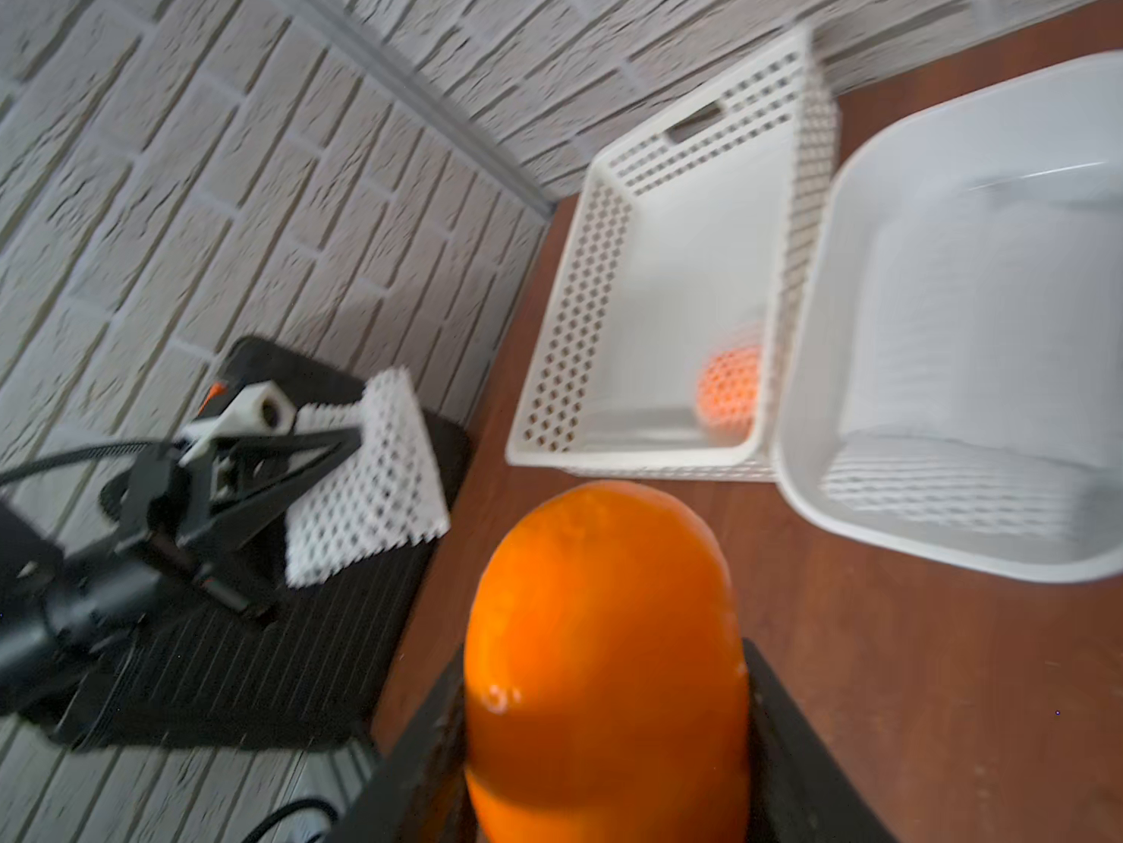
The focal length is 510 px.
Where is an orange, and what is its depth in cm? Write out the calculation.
Pixel: (602, 651)
Endpoints: (463, 665), (743, 661)
Apparent size = √((743 - 463)² + (665 - 661)²) = 280 px
True size ≈ 4.3 cm
Depth = focal length × true size / apparent size = 510 × 4.3 / 280 = 7.8 cm
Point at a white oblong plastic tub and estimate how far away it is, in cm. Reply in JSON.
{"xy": [1093, 129], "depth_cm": 27.1}
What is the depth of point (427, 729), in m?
0.07
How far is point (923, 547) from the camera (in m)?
0.22
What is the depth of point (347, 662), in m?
0.56
